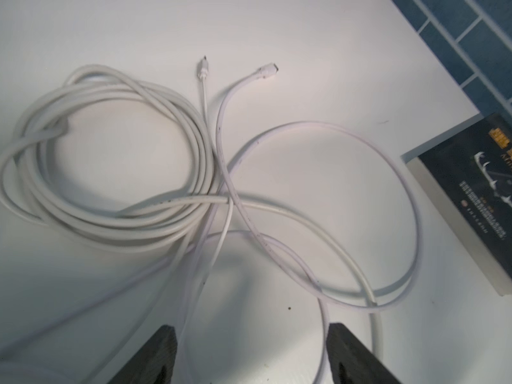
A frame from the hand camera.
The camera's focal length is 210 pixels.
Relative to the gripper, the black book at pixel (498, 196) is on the right.
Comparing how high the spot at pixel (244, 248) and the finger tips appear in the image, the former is higher.
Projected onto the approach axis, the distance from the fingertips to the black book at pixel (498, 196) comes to 14.2 cm.
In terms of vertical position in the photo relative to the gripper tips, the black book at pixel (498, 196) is further up.
